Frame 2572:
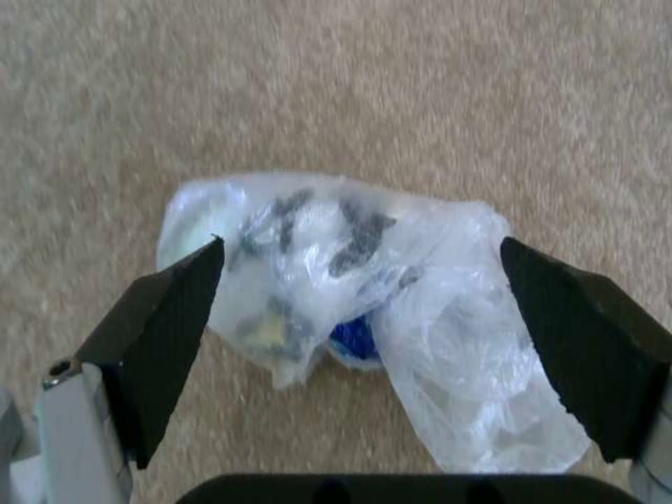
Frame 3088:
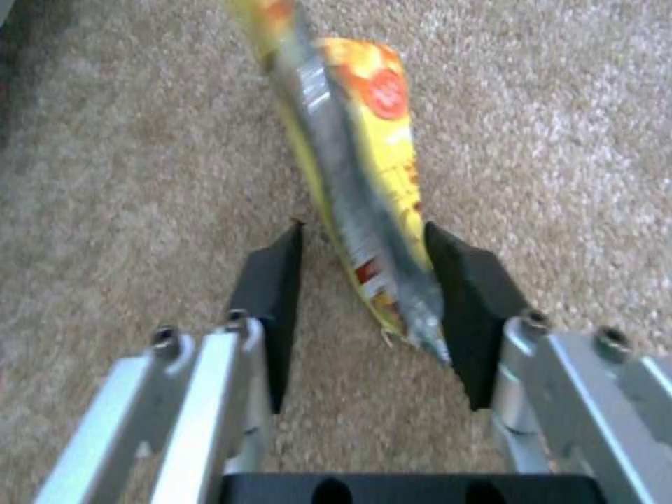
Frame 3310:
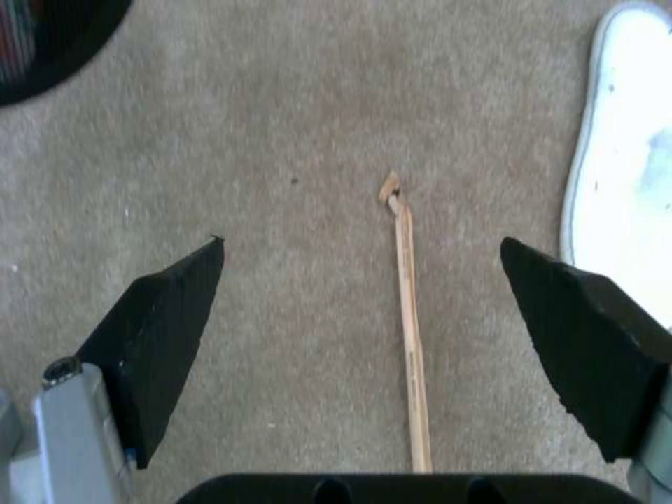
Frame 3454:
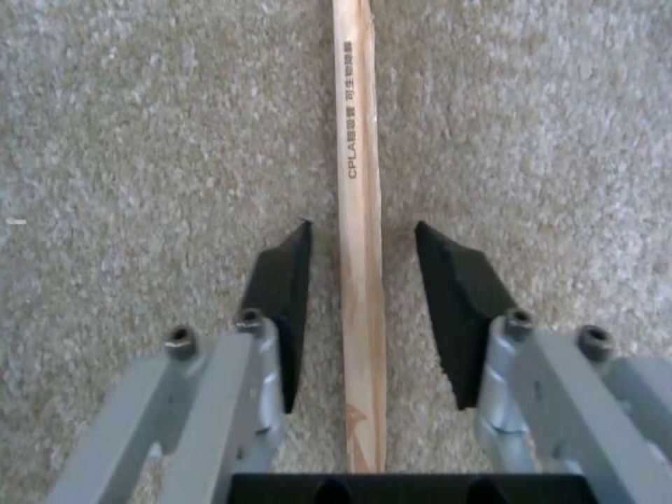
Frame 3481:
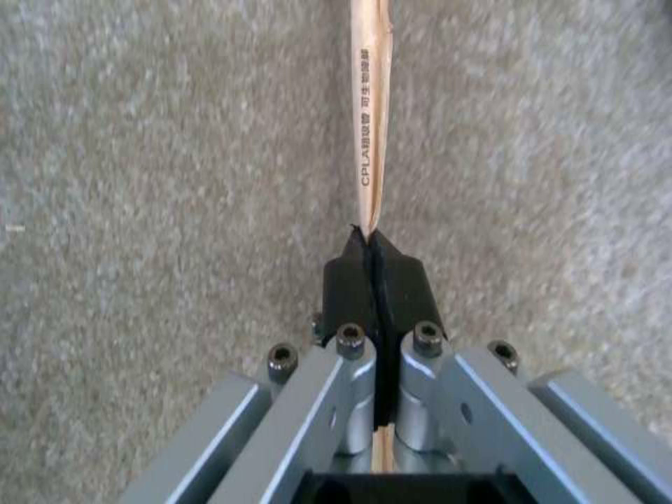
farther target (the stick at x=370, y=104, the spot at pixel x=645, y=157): the spot at pixel x=645, y=157
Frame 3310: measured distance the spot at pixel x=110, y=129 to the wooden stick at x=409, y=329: 36 centimeters
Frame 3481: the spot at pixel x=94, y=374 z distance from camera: 13 centimeters
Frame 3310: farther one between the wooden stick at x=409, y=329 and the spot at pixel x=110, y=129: the spot at pixel x=110, y=129
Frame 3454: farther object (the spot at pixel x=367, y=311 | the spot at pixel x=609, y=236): the spot at pixel x=609, y=236
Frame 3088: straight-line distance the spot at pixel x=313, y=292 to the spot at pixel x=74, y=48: 15 centimeters
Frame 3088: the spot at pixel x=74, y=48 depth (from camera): 16 centimeters
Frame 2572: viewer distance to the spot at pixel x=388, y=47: 24 centimeters
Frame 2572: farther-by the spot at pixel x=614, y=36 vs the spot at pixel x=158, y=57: 8 centimeters
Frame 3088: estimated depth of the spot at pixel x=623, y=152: 15 centimeters
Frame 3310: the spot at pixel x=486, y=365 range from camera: 30 centimeters
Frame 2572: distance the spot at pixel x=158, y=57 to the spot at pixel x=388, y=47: 15 centimeters
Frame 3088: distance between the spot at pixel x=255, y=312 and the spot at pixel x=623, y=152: 17 centimeters
